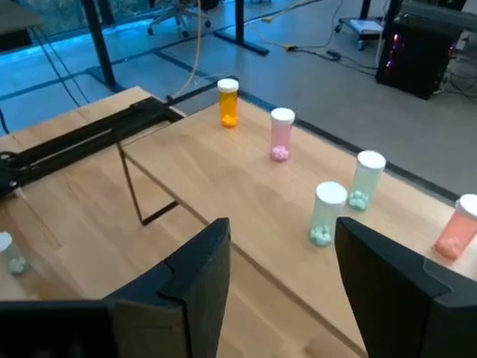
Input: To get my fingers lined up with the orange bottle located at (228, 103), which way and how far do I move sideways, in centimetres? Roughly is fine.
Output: 5cm to the left.
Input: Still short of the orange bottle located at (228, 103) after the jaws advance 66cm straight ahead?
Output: Nope.
